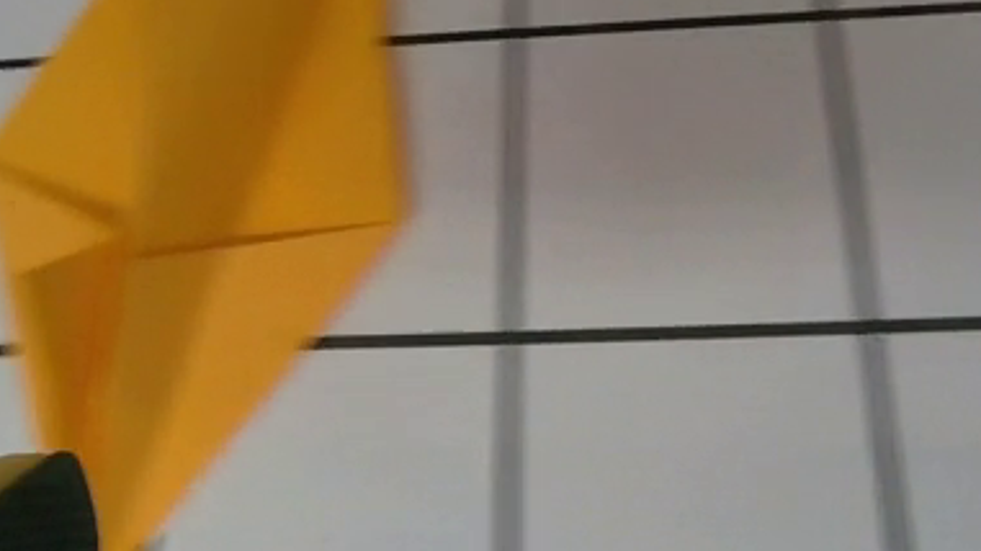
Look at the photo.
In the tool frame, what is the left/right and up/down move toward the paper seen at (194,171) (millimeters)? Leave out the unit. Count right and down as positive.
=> (-108, 73)
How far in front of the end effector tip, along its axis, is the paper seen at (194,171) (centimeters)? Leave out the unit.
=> 19.6
